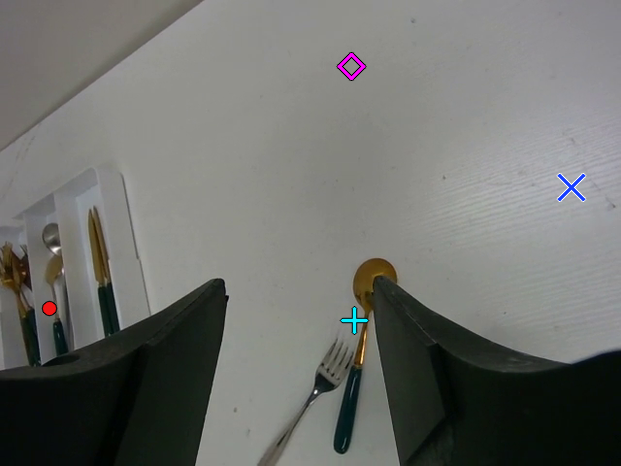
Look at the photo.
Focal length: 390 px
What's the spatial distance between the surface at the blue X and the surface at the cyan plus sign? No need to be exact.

Roughly 210 mm

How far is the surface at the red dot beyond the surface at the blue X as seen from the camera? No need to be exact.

Roughly 259 mm

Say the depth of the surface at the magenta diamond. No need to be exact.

Roughly 381 mm

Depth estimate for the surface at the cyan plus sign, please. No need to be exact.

Roughly 363 mm

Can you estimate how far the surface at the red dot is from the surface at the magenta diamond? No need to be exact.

Roughly 532 mm

